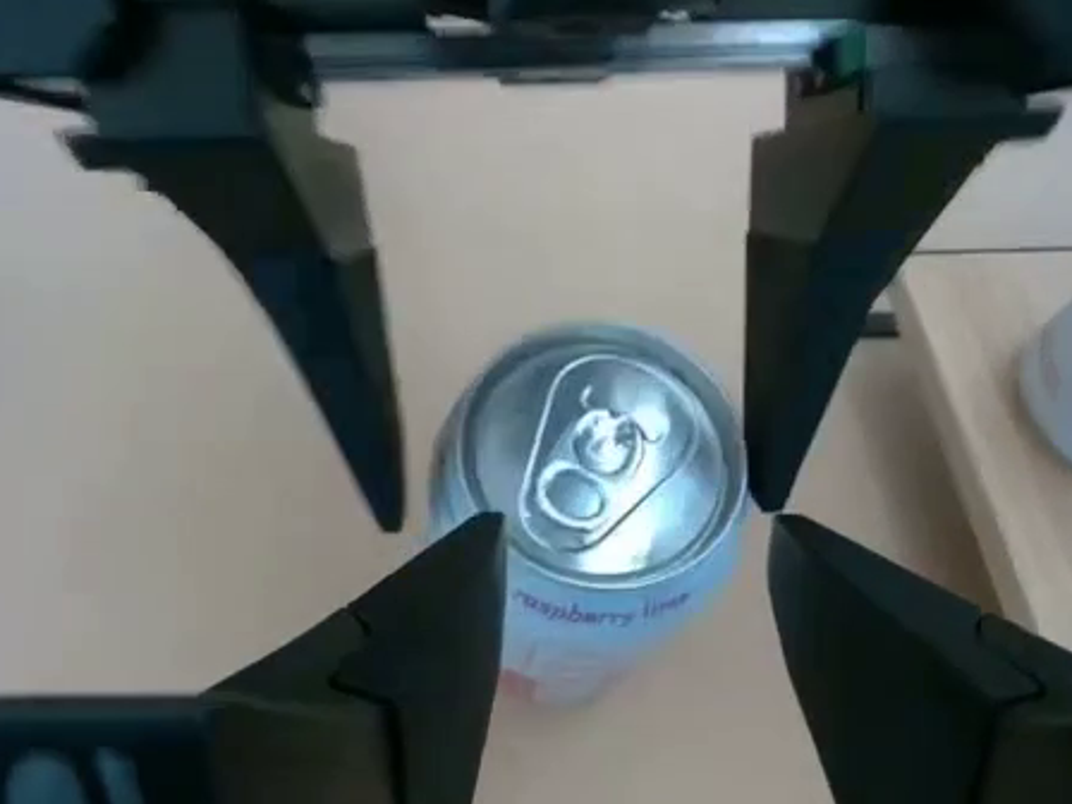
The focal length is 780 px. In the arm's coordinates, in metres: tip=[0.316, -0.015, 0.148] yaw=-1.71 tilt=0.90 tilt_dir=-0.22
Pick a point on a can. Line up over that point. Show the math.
Can: at (597, 489)
Where the gripper would land: (612, 617)
Error right in the picture ≈ -0.004 m
Error up in the picture ≈ 0.021 m
Picture right, in the arm's axes = (cos(yaw), sin(yaw)) = (cos(-1.71), sin(-1.71)) = (-0.139, -0.990)
Picture up, in the arm's axes = (-sin(yaw), cos(yaw)) = (0.990, -0.139)
Move = error right × picture right + error up × picture up = -0.004 × (-0.139, -0.990) + 0.021 × (0.990, -0.139) = (0.021, 0.001) m
Target = tip + move = (0.316, -0.015) + (0.021, 0.001) = (0.337, -0.014) m
Distance to move = √(0.021² + 0.001²) = 0.021 m
Lined up before moving (within 0.02 m)? 0.021 ≥ 0.02, so no
